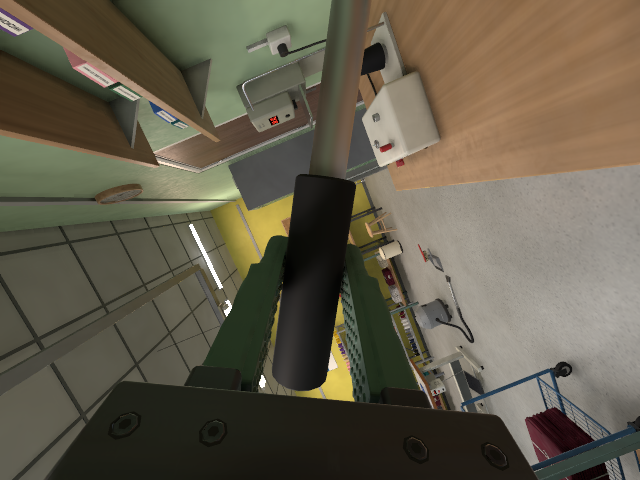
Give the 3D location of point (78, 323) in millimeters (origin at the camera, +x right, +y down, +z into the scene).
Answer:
(-1851, 640, 2143)

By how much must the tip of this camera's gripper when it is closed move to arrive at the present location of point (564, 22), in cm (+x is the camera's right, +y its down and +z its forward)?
(30.2, -27.3, 17.3)

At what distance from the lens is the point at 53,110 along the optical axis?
2.394ft

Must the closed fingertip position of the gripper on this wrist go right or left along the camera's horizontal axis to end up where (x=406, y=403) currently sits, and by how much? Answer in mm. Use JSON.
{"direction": "right", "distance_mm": 25}

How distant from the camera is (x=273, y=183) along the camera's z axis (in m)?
2.607

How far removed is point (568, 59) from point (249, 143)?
2.205 m

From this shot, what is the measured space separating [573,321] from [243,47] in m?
2.318

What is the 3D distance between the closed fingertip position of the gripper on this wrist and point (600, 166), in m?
0.434

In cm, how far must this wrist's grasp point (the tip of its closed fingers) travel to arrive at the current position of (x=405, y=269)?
559.6

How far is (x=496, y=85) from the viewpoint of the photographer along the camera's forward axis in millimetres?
477

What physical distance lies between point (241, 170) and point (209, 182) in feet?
2.195

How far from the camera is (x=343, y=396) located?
654.1 centimetres

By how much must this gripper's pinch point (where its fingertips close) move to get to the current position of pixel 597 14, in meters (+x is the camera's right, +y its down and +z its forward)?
(0.308, -0.255, 0.139)

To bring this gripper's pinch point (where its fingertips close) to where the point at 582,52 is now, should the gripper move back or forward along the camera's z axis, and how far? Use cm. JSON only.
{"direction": "forward", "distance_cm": 16.7}

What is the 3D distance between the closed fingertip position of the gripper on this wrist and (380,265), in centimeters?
573.8

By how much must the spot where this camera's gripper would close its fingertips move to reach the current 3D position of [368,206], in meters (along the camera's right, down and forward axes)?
(1.035, -0.720, 5.774)

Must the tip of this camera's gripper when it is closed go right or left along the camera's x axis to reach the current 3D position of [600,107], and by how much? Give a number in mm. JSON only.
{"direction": "right", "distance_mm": 344}

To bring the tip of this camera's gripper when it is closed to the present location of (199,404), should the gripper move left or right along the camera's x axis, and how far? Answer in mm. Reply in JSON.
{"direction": "left", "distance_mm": 20}

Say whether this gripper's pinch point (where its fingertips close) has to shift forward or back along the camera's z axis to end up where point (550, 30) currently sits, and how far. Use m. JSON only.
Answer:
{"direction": "forward", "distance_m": 0.192}

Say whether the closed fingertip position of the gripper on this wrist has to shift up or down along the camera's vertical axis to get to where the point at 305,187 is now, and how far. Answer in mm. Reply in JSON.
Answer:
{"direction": "up", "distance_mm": 31}
